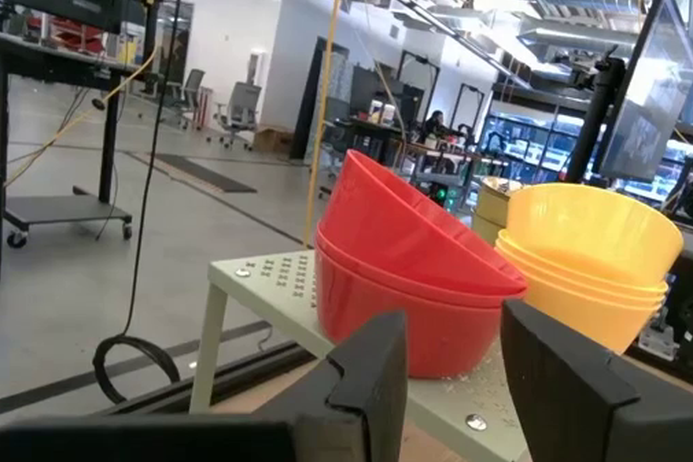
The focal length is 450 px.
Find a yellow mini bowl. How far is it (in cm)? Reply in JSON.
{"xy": [589, 228], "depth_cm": 26.5}
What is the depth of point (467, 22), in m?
5.086
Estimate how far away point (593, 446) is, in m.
0.063
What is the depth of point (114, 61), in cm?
215.3
